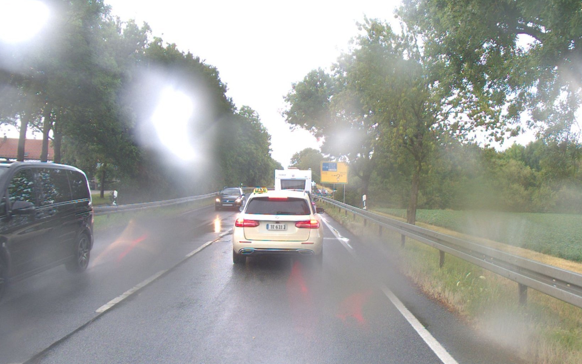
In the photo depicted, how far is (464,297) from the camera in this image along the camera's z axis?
774 cm

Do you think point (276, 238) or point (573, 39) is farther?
point (276, 238)

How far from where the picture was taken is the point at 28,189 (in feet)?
31.0

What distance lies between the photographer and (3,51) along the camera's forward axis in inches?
1050

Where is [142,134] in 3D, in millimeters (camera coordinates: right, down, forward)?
(-9342, -2826, 36526)

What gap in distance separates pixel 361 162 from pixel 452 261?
31.0m

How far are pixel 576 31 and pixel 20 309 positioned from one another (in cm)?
770

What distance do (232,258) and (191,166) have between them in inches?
1489

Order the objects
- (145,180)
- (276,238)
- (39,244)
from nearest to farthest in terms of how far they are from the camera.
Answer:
(39,244)
(276,238)
(145,180)

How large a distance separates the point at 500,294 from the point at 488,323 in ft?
6.42

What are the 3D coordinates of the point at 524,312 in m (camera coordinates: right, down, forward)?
(2.77, 1.48, 6.77)

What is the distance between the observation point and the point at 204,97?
36.4 meters

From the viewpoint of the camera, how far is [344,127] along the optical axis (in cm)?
4280

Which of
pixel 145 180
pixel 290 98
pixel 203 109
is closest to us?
pixel 145 180

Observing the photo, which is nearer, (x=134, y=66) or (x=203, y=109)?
(x=134, y=66)

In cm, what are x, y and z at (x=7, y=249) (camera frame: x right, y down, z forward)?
(-366, 83, 754)

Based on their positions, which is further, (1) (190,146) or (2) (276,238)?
(1) (190,146)

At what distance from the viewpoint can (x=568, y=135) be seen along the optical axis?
12497 millimetres

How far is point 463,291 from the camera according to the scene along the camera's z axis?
8.56 meters

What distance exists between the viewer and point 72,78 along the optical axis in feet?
89.8

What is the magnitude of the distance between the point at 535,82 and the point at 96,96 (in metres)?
24.8

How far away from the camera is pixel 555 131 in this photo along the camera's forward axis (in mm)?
12405

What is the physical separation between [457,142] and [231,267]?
1853cm
